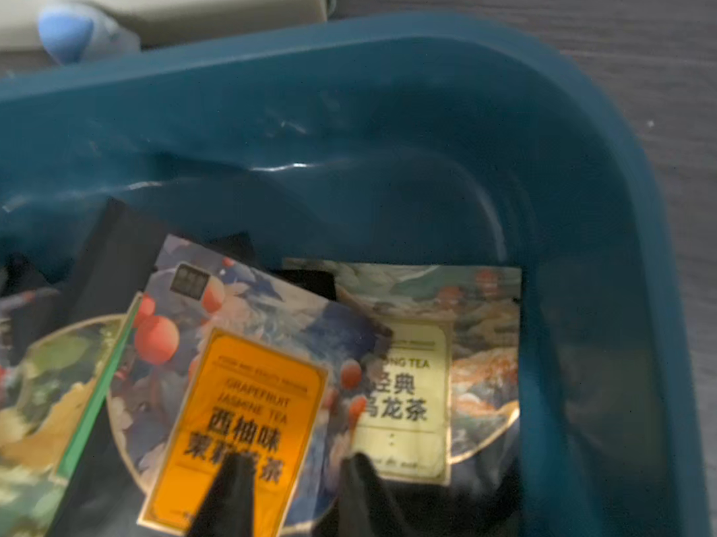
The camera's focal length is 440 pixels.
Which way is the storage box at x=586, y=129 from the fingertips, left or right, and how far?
Roughly 59 mm right for the storage box at x=586, y=129.
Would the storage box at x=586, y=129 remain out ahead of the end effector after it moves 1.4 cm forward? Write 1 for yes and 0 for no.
1
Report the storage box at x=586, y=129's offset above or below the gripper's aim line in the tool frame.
The up/down offset of the storage box at x=586, y=129 from the tool axis, in the gripper's own frame, is 61 mm up.
